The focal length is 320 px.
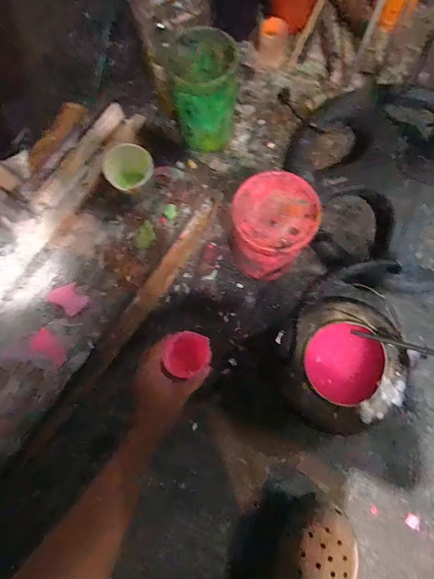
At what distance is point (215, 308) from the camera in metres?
0.65

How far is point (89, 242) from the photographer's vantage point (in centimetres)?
66.8

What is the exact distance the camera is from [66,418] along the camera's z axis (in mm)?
578

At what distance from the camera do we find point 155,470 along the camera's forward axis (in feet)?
1.83

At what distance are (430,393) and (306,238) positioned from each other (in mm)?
385

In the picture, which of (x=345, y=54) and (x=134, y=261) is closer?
(x=134, y=261)

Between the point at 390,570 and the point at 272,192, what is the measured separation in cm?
64.8

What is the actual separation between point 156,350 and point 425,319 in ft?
1.69

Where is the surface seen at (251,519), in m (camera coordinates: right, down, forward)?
(0.058, 0.382, 0.524)

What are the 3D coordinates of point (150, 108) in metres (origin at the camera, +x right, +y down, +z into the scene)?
(-0.160, -0.436, 0.763)

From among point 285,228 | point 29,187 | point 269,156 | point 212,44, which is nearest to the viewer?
point 285,228

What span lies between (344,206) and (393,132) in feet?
0.52

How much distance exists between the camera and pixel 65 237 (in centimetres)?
64.4

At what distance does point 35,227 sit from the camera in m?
0.60

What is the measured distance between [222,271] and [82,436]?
409mm

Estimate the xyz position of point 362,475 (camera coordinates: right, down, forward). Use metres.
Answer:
(0.259, 0.329, 0.560)

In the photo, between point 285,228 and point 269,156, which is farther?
point 269,156

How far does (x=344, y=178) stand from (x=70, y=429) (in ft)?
2.37

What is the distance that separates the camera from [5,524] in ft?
1.75

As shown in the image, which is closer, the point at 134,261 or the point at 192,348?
the point at 192,348

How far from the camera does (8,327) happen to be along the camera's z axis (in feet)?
1.99

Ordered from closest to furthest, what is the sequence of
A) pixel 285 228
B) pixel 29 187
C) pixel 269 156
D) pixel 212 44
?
pixel 285 228 < pixel 212 44 < pixel 29 187 < pixel 269 156

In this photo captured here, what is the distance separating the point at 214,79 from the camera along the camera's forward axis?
1.846 feet
